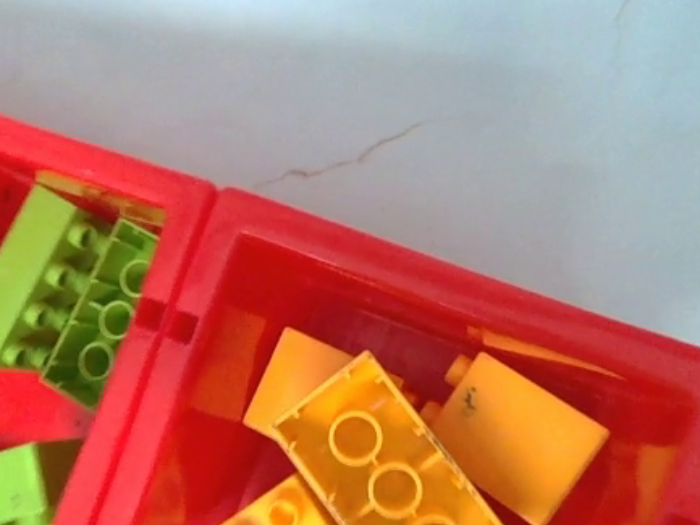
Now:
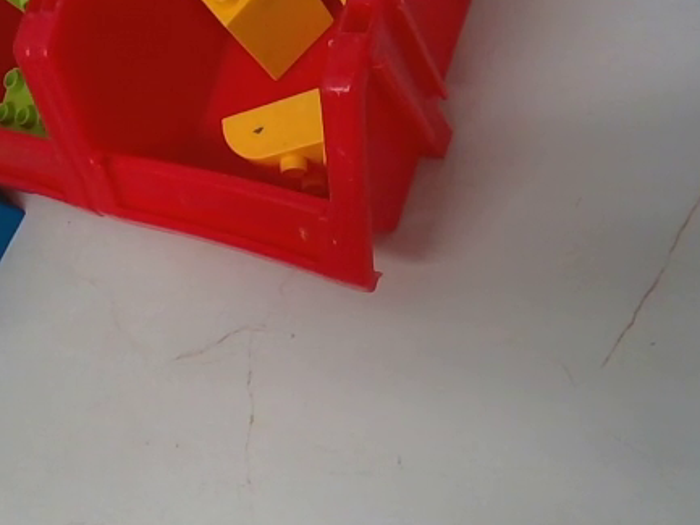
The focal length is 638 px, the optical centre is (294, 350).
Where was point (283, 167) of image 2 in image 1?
out of view
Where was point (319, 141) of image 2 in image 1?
out of view
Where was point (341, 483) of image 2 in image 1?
out of view
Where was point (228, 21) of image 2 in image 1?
out of view
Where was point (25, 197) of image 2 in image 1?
out of view
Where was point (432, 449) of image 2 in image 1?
out of view
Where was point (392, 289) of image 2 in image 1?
out of view
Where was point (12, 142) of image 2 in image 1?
out of view
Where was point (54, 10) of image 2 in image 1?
out of view
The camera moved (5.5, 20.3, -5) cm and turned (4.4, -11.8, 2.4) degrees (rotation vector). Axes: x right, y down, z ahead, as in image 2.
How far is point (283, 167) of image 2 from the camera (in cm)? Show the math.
In image 1: out of view, so can't triangulate
Estimated depth ≈ 21.4 cm
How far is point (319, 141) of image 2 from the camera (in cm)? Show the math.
In image 1: out of view, so can't triangulate
Estimated depth ≈ 20.4 cm
